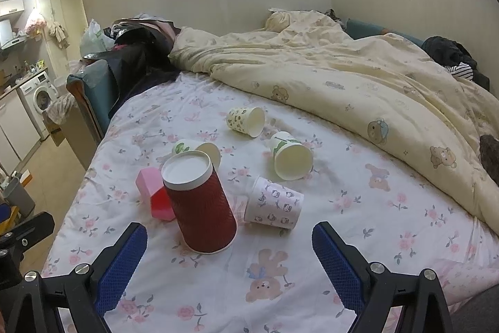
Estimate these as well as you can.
which is deeper the red cup at x=200, y=208 or the pink cup at x=155, y=198
the pink cup
How far is the red cup at x=200, y=208 from the bed sheet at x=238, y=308 (meters)?
0.131 meters
How wide do my fingers need to spread to hold the red cup at x=200, y=208 (meters)?
0.066 meters
Which is closer to where the photo was taken from, the patterned cup at x=276, y=205 or the bed sheet?
the bed sheet
Kindly provide the distance between the patterned cup at x=276, y=205 and the pink cup at x=155, y=198. I need it in meters.
0.172 meters
